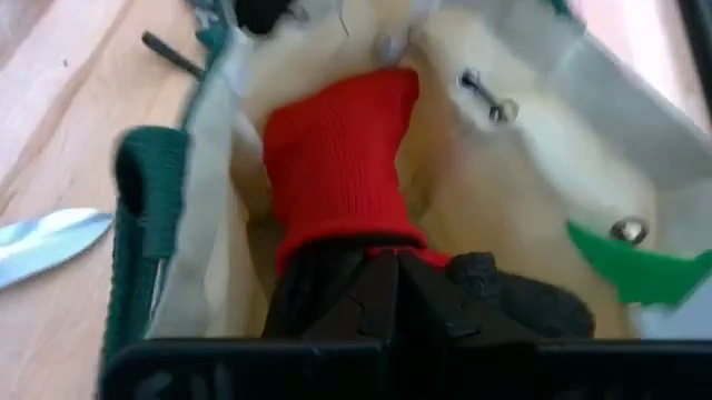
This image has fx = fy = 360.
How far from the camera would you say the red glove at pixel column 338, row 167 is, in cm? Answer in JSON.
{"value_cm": 12.8}

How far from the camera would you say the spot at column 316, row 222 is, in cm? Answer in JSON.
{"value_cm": 11.9}

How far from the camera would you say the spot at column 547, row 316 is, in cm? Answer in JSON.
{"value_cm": 9.5}

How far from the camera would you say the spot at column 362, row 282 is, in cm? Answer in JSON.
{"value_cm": 8.1}

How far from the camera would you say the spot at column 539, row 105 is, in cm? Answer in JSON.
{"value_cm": 13.6}

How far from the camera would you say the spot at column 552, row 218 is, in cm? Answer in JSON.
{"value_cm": 12.6}

